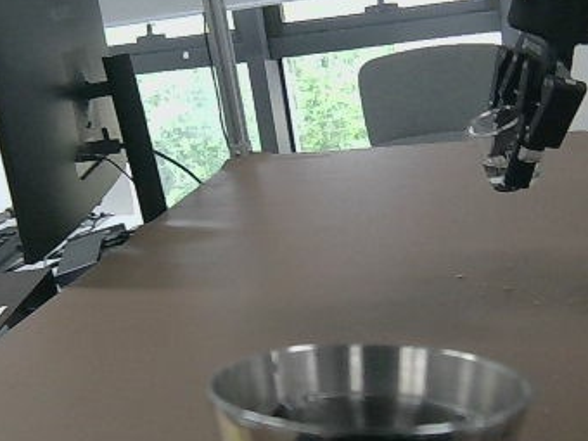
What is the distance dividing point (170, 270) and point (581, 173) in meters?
0.562

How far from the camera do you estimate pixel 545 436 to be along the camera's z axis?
1.750 feet

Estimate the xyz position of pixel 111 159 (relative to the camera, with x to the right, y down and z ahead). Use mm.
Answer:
(-282, -94, 1249)

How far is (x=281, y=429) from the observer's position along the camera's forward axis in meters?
0.134

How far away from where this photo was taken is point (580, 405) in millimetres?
563

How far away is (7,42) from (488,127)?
548mm

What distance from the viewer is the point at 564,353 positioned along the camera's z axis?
634 millimetres

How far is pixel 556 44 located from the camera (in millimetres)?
670

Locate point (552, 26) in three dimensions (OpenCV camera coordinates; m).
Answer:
(0.211, -0.158, 0.662)

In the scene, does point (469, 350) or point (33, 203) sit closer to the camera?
point (469, 350)

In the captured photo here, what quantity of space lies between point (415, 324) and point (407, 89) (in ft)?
5.673

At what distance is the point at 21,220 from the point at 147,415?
1.223ft

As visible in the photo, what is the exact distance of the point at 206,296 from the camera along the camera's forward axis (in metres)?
0.858

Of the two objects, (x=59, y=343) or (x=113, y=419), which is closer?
(x=113, y=419)

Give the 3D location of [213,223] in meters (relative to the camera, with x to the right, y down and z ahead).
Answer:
(-0.110, 0.005, 1.100)

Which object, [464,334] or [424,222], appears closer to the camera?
[464,334]

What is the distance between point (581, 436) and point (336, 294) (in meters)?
0.328

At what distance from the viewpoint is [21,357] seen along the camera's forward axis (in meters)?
0.776

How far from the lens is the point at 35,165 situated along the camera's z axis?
95.7 centimetres

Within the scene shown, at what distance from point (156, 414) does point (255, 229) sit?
1.461ft

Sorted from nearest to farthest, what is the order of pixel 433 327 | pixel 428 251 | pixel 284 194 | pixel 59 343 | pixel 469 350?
pixel 469 350
pixel 433 327
pixel 59 343
pixel 428 251
pixel 284 194

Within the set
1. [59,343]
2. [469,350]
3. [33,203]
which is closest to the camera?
[469,350]

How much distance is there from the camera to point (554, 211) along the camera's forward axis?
3.132ft
